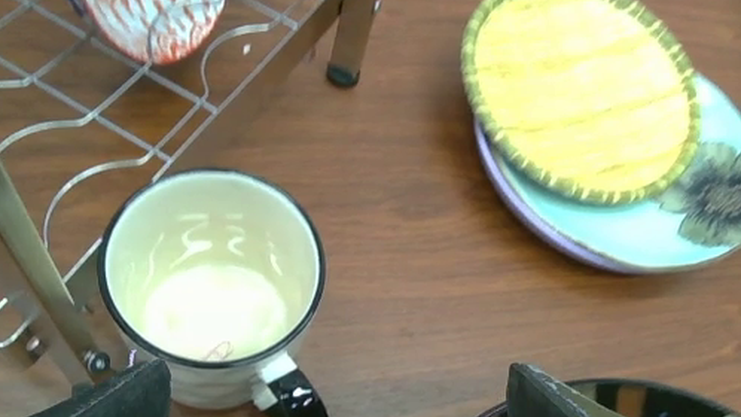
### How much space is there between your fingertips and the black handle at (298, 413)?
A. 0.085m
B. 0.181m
A

